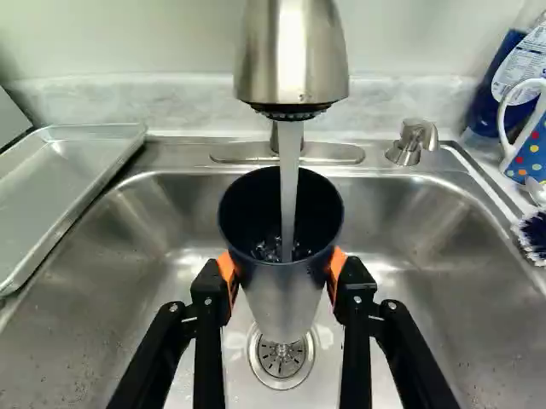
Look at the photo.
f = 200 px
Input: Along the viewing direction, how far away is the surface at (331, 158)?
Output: 33.3 centimetres.
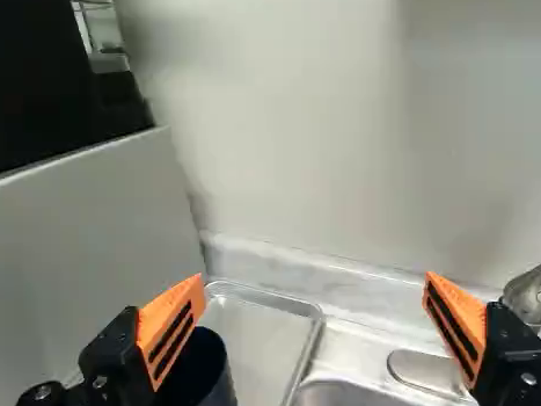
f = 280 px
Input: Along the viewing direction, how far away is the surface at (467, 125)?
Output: 31.1 centimetres.
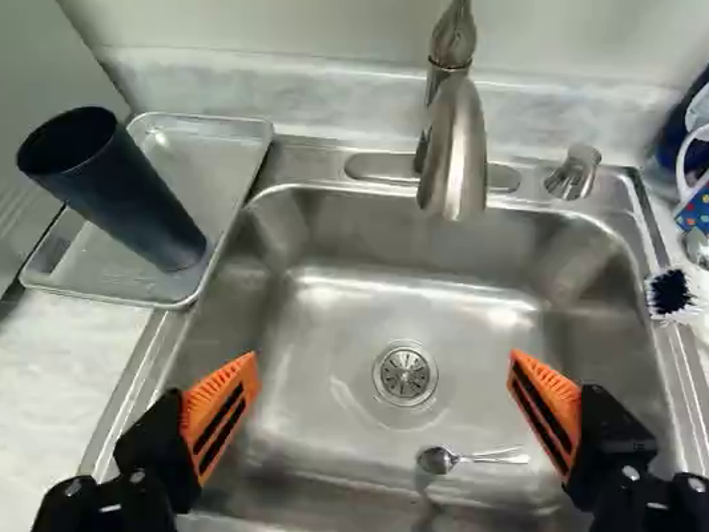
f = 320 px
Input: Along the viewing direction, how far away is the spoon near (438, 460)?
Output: 46.1 centimetres.
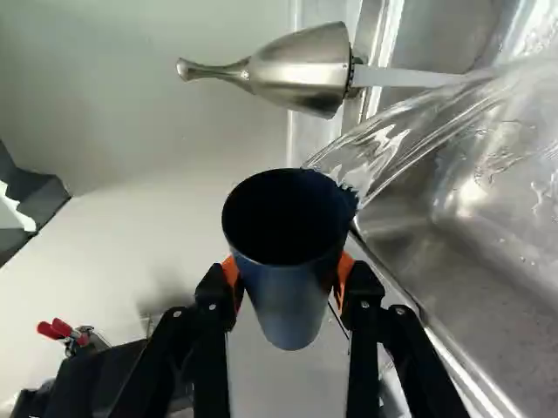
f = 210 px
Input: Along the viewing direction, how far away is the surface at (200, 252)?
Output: 55.6 centimetres.
